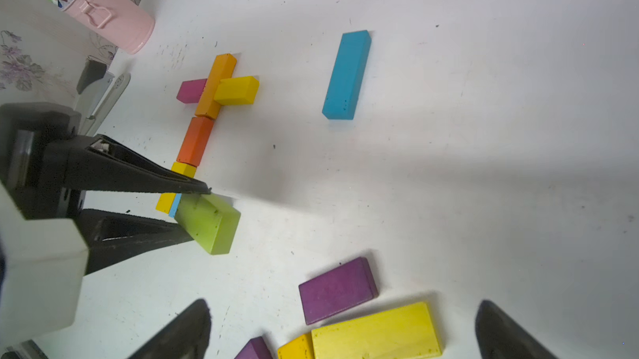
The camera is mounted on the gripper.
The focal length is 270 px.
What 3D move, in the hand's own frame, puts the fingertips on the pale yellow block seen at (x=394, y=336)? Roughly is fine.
4 cm right, 9 cm down, 5 cm forward
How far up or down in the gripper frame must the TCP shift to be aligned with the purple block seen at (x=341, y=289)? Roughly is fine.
8 cm down
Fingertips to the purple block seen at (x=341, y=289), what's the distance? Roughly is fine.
~11 cm
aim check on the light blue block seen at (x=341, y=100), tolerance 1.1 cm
no
